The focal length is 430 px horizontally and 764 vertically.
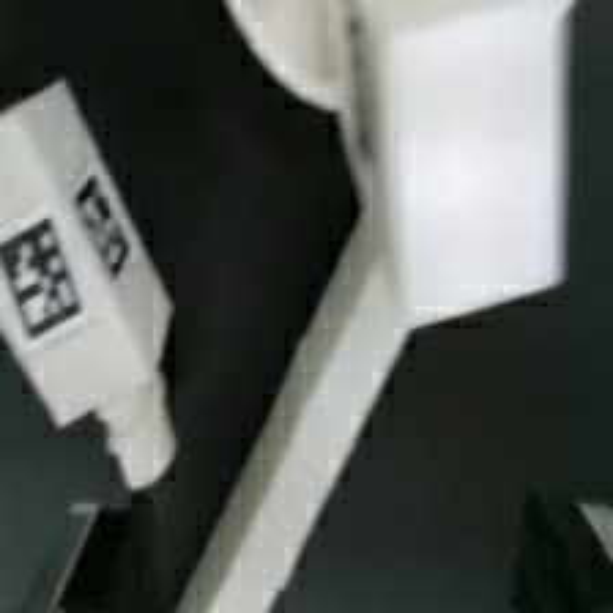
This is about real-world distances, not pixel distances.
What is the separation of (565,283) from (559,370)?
0.03m

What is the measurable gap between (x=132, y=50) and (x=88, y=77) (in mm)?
18

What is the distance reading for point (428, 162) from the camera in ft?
0.28

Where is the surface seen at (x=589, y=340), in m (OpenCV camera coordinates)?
(0.136, 0.011, 0.211)

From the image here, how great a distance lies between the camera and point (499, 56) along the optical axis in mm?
83

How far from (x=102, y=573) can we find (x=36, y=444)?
0.15 meters

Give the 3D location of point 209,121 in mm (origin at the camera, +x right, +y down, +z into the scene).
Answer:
(-40, -40, 171)

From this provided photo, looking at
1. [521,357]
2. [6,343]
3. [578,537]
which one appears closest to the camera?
[578,537]

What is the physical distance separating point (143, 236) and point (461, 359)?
0.15 metres

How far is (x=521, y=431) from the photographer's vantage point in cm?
21.9

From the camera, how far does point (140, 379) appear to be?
0.507 ft

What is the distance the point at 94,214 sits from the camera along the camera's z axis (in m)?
0.15

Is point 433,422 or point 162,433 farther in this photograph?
point 433,422

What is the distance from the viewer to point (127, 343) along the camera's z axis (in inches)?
5.95

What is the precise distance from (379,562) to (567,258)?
0.12 meters

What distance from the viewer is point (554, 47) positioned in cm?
8.4

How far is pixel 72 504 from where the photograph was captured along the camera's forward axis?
20.4cm

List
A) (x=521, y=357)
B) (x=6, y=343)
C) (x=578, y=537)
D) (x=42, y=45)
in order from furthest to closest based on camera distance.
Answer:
(x=521, y=357)
(x=6, y=343)
(x=42, y=45)
(x=578, y=537)

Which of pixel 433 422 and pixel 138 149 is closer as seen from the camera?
pixel 138 149

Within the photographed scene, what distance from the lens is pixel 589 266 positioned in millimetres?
202

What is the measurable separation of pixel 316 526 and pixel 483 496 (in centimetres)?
8.8

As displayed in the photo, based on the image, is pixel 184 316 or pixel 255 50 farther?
pixel 184 316

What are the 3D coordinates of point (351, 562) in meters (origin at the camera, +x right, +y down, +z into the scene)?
(0.022, 0.077, 0.228)
